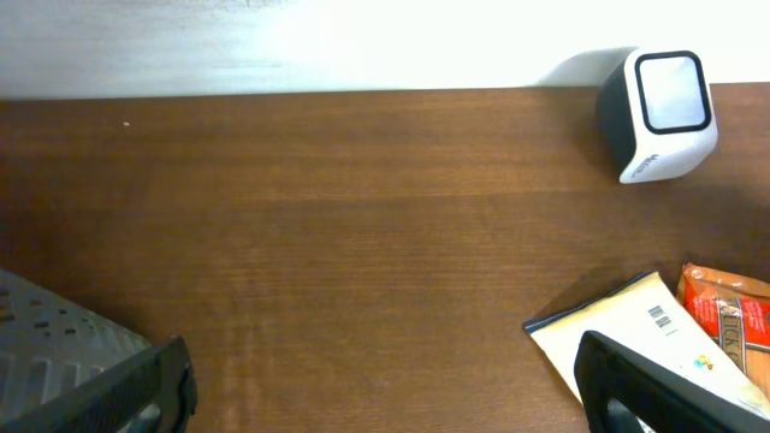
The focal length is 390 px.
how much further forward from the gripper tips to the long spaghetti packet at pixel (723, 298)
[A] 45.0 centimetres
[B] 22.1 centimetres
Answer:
B
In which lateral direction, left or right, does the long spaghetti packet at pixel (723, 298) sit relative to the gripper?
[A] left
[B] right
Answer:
B
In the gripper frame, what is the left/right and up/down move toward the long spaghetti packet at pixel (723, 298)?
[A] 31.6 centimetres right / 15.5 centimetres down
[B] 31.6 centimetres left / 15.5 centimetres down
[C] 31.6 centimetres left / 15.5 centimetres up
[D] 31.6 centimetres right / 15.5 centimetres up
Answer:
A
